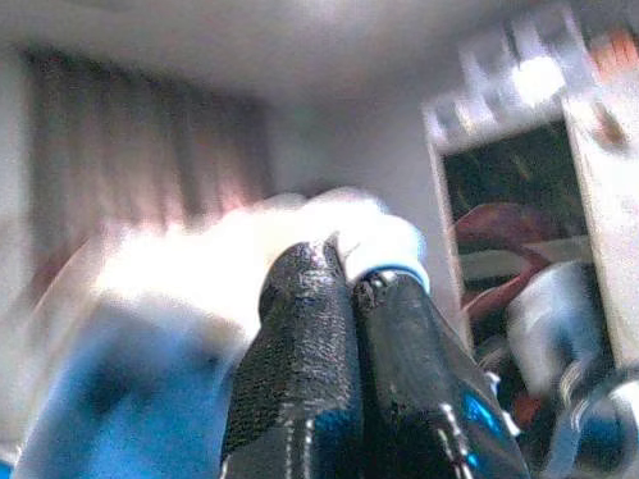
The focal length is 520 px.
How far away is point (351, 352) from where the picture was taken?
6.6 centimetres

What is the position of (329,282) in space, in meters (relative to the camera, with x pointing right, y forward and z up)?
(0.002, 0.076, -0.006)

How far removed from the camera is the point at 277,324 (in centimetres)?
6.8

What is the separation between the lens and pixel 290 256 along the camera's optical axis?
84 millimetres

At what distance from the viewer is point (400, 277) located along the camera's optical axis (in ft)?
0.263

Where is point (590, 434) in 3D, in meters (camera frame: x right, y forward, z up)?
(0.143, 0.285, -0.103)

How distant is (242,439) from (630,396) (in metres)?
0.302

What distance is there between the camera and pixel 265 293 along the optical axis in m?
0.080

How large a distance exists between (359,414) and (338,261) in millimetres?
30

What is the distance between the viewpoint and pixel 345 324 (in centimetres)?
7.0

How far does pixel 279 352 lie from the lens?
0.063 metres

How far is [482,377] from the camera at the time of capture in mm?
66

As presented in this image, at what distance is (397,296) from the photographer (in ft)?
0.246

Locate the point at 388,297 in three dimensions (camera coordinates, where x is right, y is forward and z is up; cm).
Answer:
(1.0, 7.5, -0.8)
